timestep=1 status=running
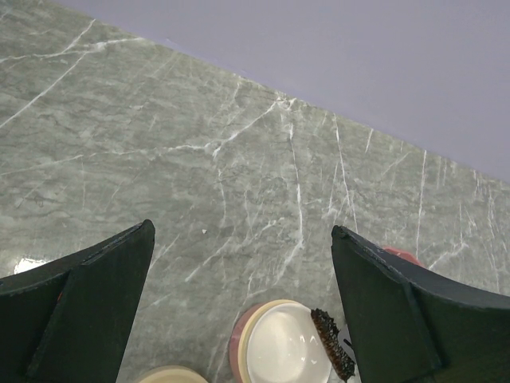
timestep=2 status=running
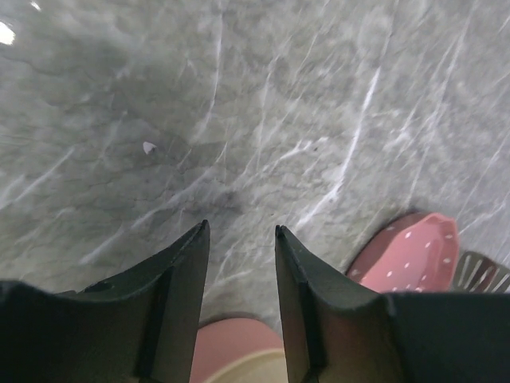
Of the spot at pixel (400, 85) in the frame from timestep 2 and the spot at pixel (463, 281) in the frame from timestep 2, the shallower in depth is the spot at pixel (400, 85) in the frame from timestep 2.
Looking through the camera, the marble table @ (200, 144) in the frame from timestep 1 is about 17.6 inches away.
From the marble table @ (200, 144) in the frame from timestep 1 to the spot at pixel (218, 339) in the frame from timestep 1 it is 10.2 inches.
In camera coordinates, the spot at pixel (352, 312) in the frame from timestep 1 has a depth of 4.6 inches.
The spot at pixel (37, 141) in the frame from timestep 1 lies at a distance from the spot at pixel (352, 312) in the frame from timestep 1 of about 15.4 inches.
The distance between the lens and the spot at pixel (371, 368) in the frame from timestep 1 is 3.9 inches.
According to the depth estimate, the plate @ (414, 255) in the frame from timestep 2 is 13.2 inches from the camera.
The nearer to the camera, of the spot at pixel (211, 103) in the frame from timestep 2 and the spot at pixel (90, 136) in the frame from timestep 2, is the spot at pixel (90, 136) in the frame from timestep 2.
